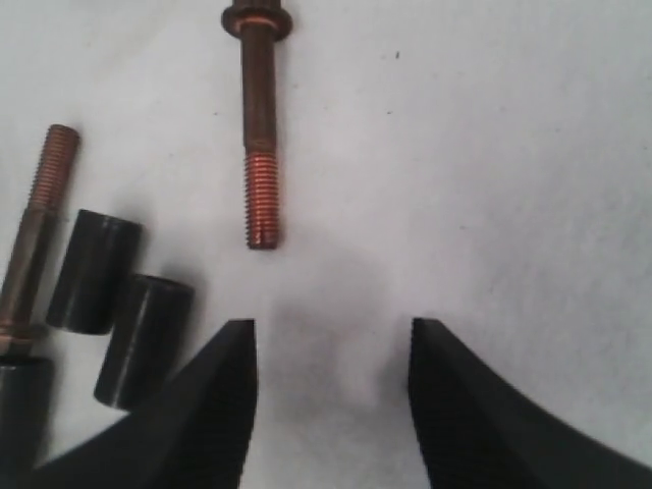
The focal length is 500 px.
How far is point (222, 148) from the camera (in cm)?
15.1
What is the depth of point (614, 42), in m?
0.124
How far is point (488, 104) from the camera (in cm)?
13.0
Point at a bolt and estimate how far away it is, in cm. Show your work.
Pixel: (25, 267)
Edges: (9, 353), (60, 126)
Size in the image = sqrt((60 - 9)**2 + (353 - 126)**2) = 233 px
True size ~ 7.1 cm
Distance = focal length * true size / size in the image = 500 * 7.1 / 233 = 15.2 cm
